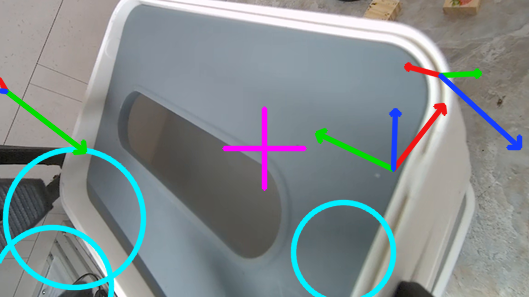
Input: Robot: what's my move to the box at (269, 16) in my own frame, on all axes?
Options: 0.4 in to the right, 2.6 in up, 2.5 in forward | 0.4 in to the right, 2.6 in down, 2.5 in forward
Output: 0.4 in to the right, 2.6 in up, 2.5 in forward
